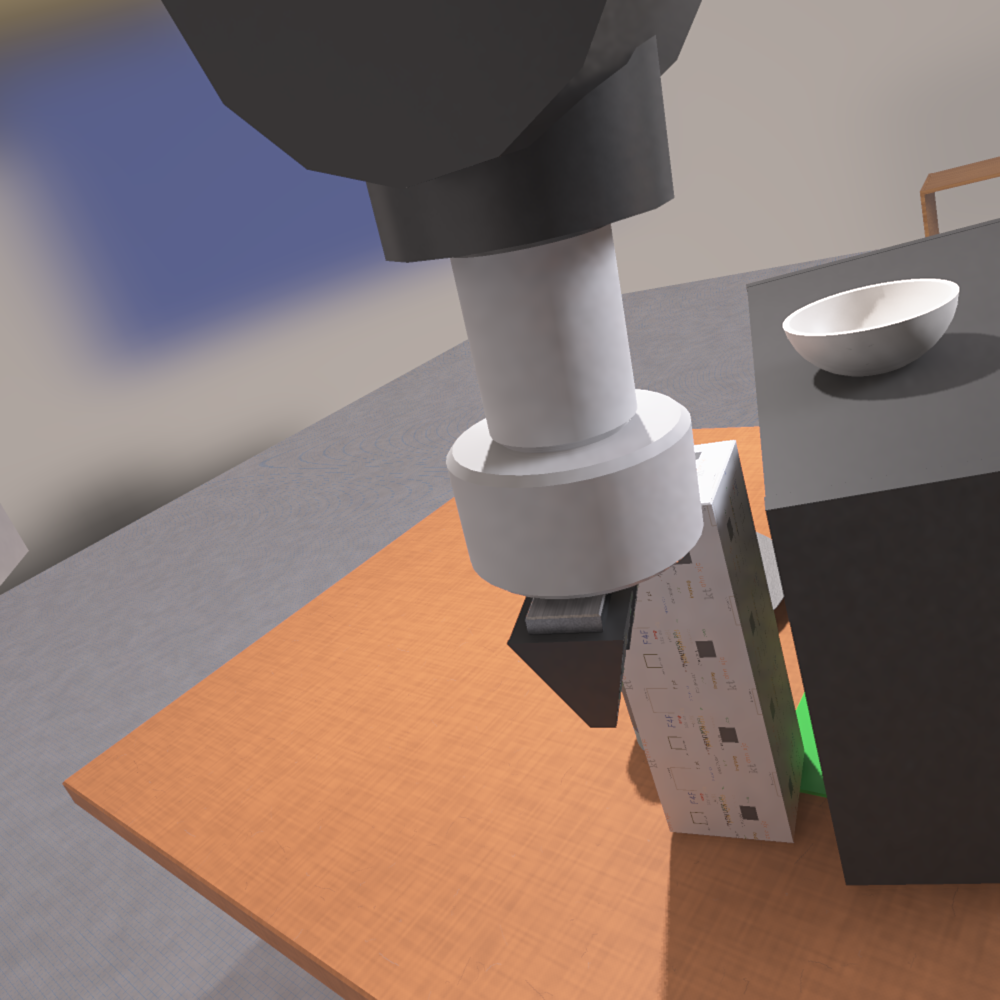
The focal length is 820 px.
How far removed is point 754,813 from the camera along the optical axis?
1.443ft

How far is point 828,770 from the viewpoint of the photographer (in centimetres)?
38.0

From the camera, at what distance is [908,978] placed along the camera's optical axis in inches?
14.23

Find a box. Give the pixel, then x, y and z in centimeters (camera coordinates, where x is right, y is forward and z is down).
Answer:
(716, 675), at (10.7, 40.7, 8.7)

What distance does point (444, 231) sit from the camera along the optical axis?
7.62 inches

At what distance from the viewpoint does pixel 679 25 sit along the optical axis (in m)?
0.222

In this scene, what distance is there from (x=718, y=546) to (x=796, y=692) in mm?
227

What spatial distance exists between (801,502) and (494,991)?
0.293 meters

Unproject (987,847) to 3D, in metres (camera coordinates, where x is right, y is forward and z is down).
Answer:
(0.224, 0.377, 0.160)

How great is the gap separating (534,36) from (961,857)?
1.316ft

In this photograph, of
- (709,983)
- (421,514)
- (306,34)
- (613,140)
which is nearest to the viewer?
(306,34)

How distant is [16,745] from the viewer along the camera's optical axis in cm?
250.7

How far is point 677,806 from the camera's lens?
1.508 feet

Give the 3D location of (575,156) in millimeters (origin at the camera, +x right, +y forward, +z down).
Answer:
(17, 184, -77)

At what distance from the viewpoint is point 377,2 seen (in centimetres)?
16.0

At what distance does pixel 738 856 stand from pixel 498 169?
39.7cm

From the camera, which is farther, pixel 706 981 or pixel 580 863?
pixel 580 863

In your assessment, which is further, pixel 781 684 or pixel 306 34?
pixel 781 684
